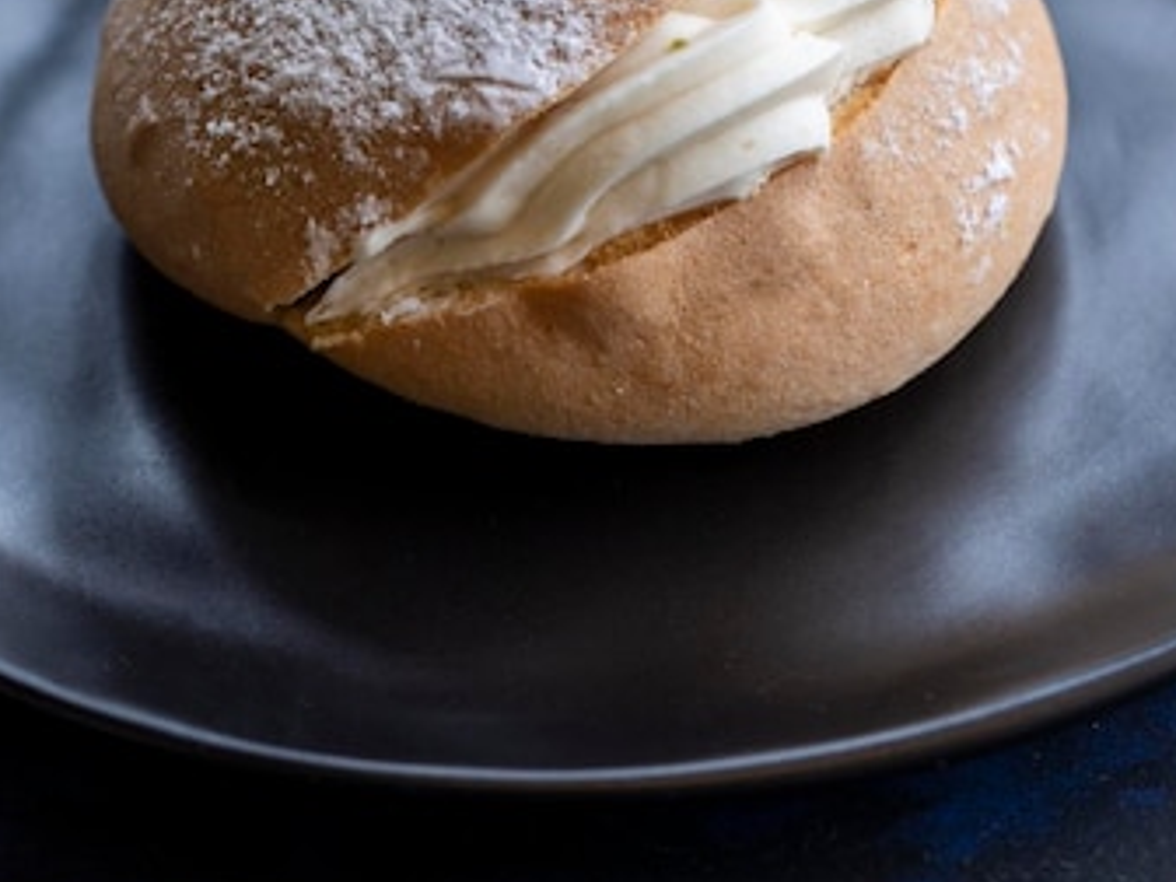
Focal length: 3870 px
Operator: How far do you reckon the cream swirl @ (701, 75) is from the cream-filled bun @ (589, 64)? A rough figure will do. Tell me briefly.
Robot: My estimate is 11 mm.
